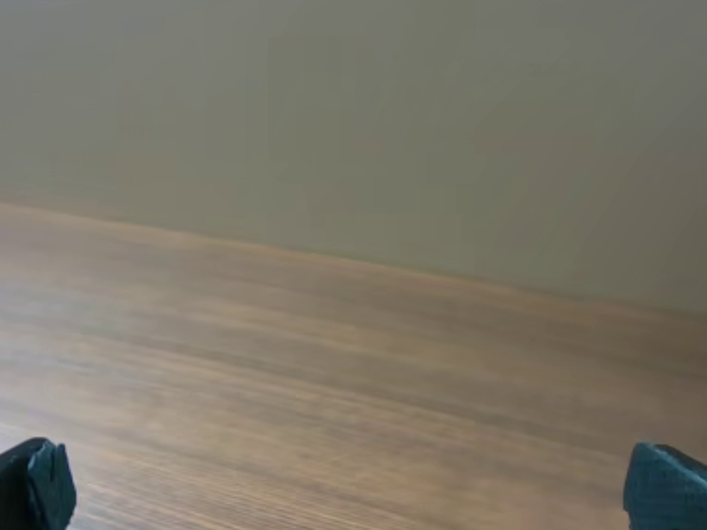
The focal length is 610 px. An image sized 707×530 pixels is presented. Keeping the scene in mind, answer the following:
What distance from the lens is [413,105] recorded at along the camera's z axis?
565 mm

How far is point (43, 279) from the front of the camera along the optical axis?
1.871 ft

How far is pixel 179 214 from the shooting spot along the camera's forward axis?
0.694m

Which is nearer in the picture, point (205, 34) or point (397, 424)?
point (397, 424)

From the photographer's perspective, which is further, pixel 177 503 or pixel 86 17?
pixel 86 17

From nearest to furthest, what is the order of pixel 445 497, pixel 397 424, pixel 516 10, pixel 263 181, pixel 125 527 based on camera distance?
pixel 125 527
pixel 445 497
pixel 397 424
pixel 516 10
pixel 263 181

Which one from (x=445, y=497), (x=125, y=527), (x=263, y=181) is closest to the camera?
(x=125, y=527)

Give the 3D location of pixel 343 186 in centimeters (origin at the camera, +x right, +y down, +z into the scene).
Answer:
(-1.1, -8.1, 62.2)

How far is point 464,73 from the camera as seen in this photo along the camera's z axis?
53.9 centimetres

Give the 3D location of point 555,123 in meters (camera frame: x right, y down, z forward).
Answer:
(0.180, -0.127, 0.536)

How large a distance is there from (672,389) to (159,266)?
0.472 meters

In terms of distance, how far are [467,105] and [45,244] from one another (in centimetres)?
46.5

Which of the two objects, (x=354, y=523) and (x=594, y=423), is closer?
(x=354, y=523)

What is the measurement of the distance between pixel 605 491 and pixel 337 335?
23.1 cm

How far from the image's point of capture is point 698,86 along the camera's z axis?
49.2 centimetres

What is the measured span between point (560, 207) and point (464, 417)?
24.8 centimetres

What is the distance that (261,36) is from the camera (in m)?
0.577

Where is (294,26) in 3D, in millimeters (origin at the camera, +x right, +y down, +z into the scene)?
(-56, -226, 564)

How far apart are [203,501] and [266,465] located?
0.044 meters

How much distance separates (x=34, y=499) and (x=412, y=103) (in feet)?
1.714

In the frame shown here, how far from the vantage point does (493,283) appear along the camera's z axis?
610 mm

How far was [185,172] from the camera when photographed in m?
0.668

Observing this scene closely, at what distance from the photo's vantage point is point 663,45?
0.486 meters
